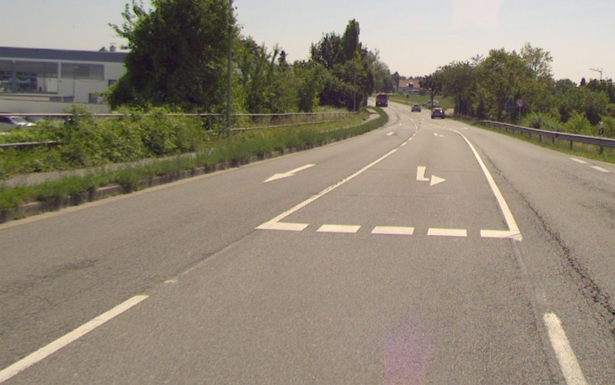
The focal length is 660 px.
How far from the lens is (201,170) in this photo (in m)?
16.0

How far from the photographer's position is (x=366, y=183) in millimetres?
13723

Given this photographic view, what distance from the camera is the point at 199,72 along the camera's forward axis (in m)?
25.4

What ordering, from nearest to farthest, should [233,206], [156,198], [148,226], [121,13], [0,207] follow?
[148,226], [0,207], [233,206], [156,198], [121,13]

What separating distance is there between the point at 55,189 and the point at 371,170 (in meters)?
8.26

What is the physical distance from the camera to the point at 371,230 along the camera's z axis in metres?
8.29

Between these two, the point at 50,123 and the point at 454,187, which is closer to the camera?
the point at 454,187

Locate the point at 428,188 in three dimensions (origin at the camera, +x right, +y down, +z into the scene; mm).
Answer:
(2335, -59, 12675)

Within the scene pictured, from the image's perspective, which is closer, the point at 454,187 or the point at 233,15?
the point at 454,187

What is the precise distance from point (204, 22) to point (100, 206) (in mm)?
15346

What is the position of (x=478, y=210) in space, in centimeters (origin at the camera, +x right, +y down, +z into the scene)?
(257, 27, 980)

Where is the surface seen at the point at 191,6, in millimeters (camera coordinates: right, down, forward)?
(-4270, -6672, 24919)

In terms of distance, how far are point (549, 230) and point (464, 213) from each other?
1607 mm

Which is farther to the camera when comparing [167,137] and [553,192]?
[167,137]

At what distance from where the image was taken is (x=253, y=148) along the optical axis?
1988cm

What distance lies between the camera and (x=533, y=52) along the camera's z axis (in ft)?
205

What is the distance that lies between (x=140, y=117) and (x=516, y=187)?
35.8 feet

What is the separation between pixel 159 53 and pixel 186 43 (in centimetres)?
105

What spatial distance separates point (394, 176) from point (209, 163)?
4546 mm

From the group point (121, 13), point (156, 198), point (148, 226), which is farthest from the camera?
point (121, 13)

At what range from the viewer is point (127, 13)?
26.0 m

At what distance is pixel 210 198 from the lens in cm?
1135

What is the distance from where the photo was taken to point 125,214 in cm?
979
